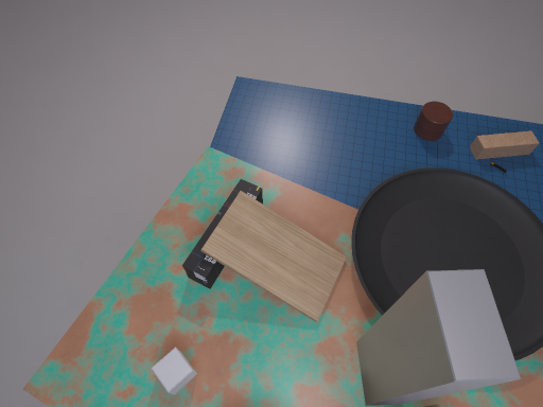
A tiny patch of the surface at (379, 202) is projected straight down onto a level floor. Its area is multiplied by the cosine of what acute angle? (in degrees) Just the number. 23
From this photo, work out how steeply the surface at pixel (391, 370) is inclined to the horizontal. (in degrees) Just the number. 90
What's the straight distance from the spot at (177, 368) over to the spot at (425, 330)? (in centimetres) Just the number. 26.1
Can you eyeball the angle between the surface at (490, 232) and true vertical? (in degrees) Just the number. 90
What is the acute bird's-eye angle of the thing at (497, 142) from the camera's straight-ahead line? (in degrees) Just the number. 82
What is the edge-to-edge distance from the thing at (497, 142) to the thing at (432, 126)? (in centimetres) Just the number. 4.3
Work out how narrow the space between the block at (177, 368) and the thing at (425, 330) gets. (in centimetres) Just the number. 17.9
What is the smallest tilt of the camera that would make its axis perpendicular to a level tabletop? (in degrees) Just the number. 31
